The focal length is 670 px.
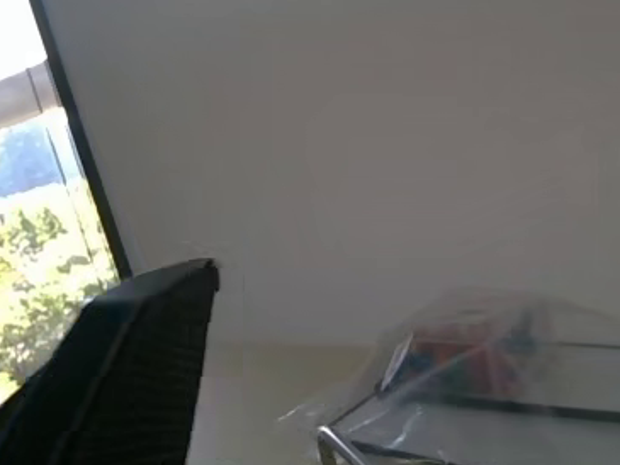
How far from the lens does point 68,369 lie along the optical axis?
0.067 m

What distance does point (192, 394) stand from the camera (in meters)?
0.091

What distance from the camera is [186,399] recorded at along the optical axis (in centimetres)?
8.7

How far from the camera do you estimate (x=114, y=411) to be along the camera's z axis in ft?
0.221

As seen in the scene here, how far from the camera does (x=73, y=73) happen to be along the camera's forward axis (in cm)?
108.1
